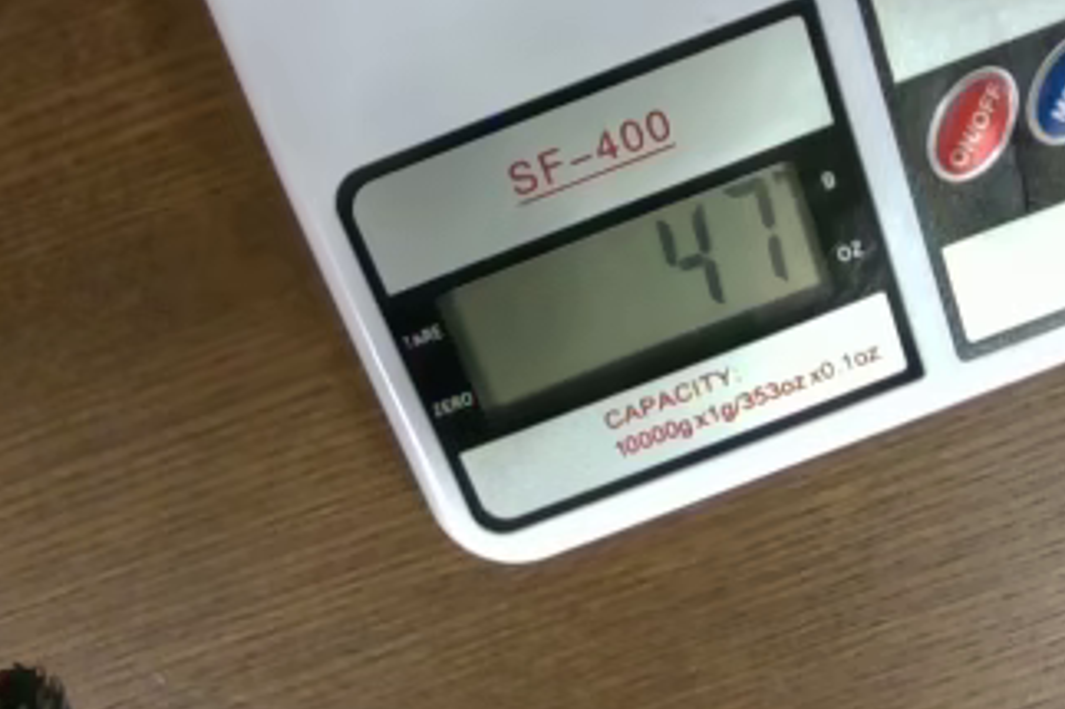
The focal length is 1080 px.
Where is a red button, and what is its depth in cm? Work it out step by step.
Location: (974, 117)
Endpoints: (951, 178), (995, 68)
Span in the image = √((995 − 951)² + (178 − 68)²) = 118 px
Physical span ≈ 1.6 cm
Distance = focal length × physical span ÷ span in the image = 1080 × 1.6 ÷ 118 = 14.6 cm
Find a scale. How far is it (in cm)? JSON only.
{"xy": [806, 90], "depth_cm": 14.5}
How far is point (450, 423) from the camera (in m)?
0.154
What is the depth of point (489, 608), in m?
0.177
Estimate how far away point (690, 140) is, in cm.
14.5
